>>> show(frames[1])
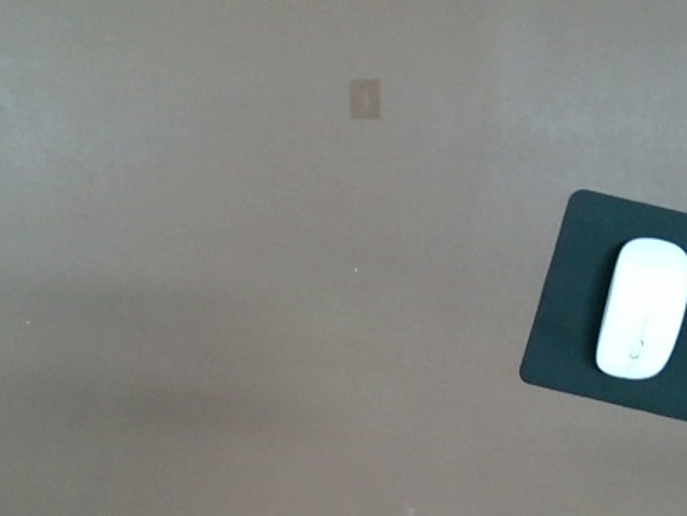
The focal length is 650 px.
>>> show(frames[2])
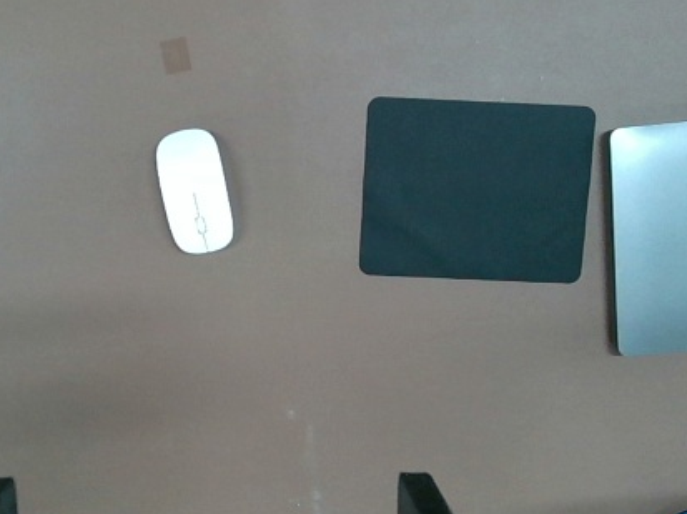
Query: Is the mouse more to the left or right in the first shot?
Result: right
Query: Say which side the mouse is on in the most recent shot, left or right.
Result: left
